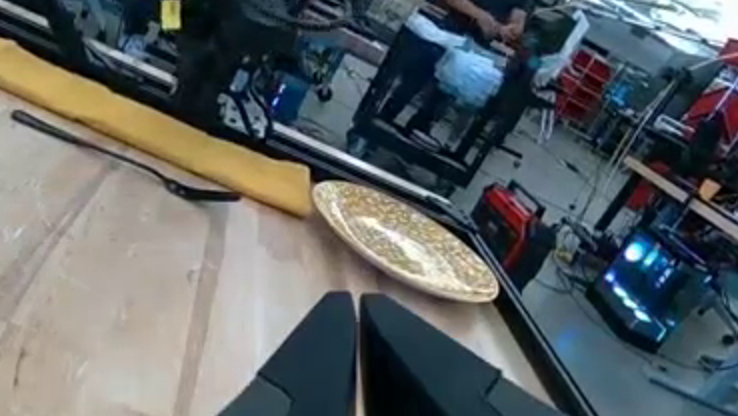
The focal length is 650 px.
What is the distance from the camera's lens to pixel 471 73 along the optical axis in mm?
3648

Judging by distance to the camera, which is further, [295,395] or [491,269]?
[491,269]

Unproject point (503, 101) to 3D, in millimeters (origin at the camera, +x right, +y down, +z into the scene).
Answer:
(737, -599, 3778)

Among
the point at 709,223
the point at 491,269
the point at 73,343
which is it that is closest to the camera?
the point at 73,343

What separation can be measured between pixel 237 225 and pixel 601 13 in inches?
186.82

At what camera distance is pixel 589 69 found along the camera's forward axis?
4.59 metres

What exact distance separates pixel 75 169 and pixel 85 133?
0.08 meters

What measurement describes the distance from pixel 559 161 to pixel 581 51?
0.81 meters

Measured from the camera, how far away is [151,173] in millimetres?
554

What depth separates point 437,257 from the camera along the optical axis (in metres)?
0.72

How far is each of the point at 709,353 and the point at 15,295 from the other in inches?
160.01

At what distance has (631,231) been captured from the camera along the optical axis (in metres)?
3.86

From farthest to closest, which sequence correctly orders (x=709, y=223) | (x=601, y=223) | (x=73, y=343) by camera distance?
(x=601, y=223), (x=709, y=223), (x=73, y=343)

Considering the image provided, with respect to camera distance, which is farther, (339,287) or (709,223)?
(709,223)

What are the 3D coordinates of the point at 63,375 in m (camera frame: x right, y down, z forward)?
(-0.148, 0.081, 0.299)

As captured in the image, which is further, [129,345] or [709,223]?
[709,223]

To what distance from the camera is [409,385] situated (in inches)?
2.93

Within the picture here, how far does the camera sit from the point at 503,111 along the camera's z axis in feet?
12.46

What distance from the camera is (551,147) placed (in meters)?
4.54

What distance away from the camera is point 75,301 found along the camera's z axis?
1.156 feet

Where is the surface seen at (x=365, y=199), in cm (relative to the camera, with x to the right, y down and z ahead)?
(-0.7, -1.0, 73.8)

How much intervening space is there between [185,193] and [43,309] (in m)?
0.22

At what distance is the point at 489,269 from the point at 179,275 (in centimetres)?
39.0
